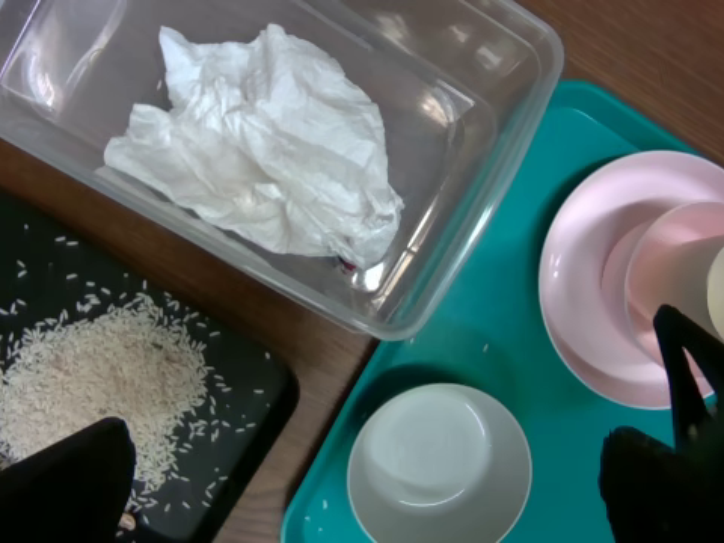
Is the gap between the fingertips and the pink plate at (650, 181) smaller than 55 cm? yes
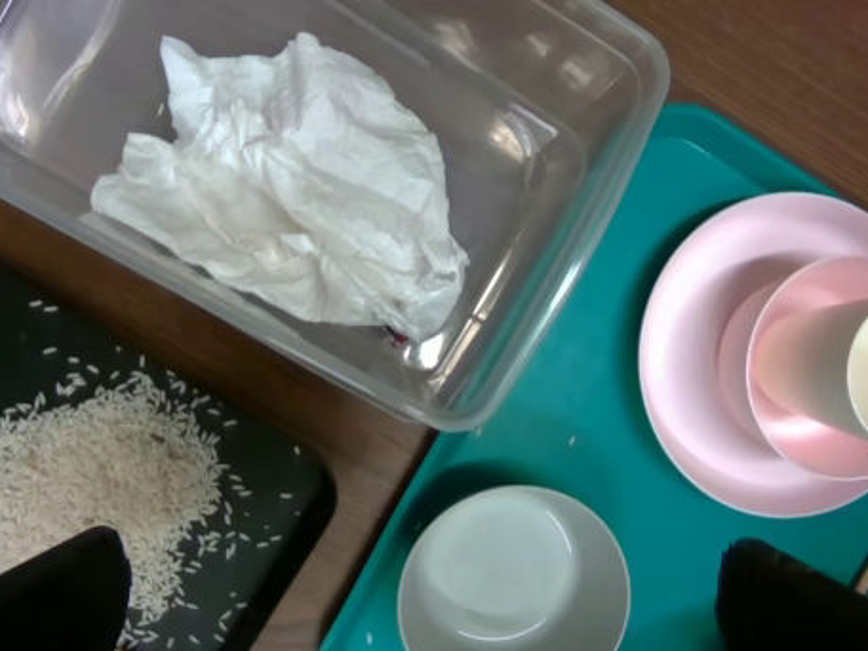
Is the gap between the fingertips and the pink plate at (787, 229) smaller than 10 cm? no
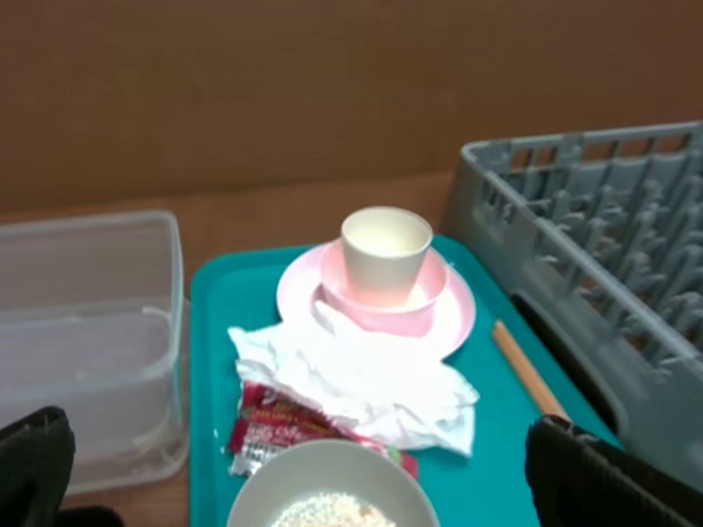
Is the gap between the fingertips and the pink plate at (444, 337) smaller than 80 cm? yes
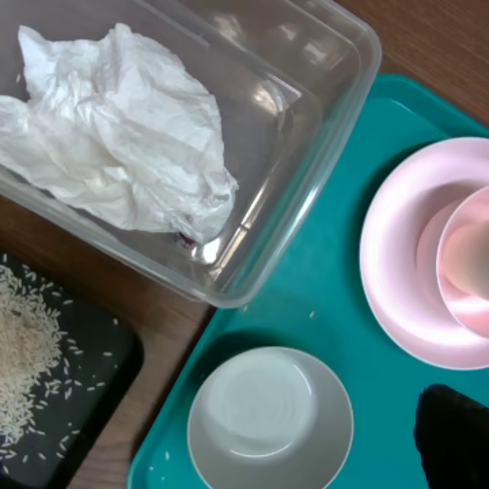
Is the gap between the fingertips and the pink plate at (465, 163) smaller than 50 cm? yes
